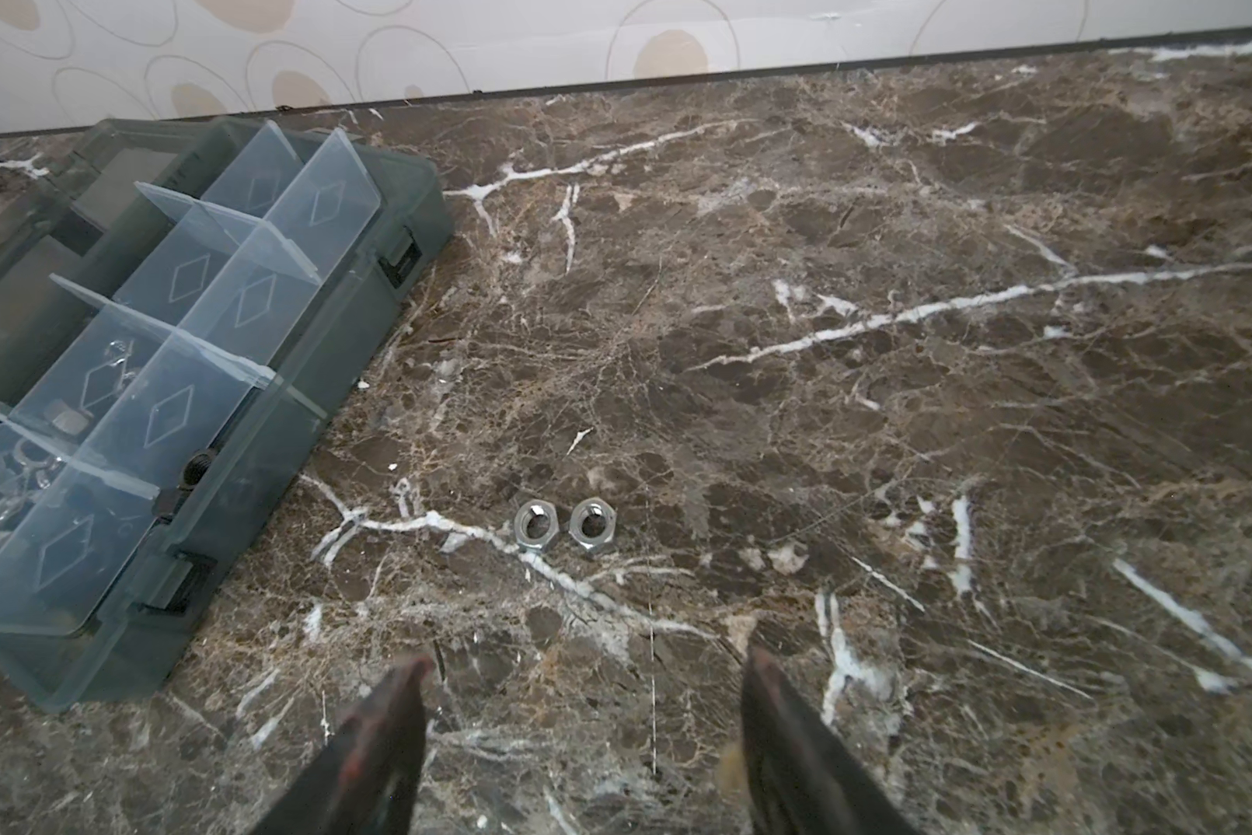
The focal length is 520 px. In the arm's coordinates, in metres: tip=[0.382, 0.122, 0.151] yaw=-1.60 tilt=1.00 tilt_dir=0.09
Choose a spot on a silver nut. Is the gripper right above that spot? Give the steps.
Silver nut: pixel (594, 537)
Spot straight below the gripper: (641, 707)
Offset right in the image ≈ -0.018 m
Offset up in the image ≈ 0.064 m
Image right, in the arm's axes = (cos(yaw), sin(yaw)) = (cos(-1.60), sin(-1.60)) = (-0.029, -1.000)
Image up, in the arm's axes = (-sin(yaw), cos(yaw)) = (1.000, -0.029)
Move = offset right · image right + offset up · image up = -0.018 · (-0.029, -1.000) + 0.064 · (1.000, -0.029) = (0.065, 0.016) m
New position = tip + move = (0.382, 0.122) + (0.065, 0.016) = (0.447, 0.138) m
Length of the move = √(0.065² + 0.016²) = 0.067 m
Lined up (within 0.02 m)? 0.067 ≥ 0.02, so no
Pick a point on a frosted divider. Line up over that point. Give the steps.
Frosted divider: pixel (263, 168)
Spot straight below the gripper: (641, 707)
Offset right in the image ≈ -0.233 m
Offset up in the image ≈ 0.289 m
Image right, in the arm's axes = (cos(yaw), sin(yaw)) = (cos(-1.60), sin(-1.60)) = (-0.029, -1.000)
Image up, in the arm's axes = (-sin(yaw), cos(yaw)) = (1.000, -0.029)
Move = offset right · image right + offset up · image up = -0.233 · (-0.029, -1.000) + 0.289 · (1.000, -0.029) = (0.296, 0.225) m
New position = tip + move = (0.382, 0.122) + (0.296, 0.225) = (0.678, 0.347) m
Length of the move = √(0.296² + 0.225²) = 0.372 m
Lined up already (within 0.02 m)? 0.372 ≥ 0.02, so no
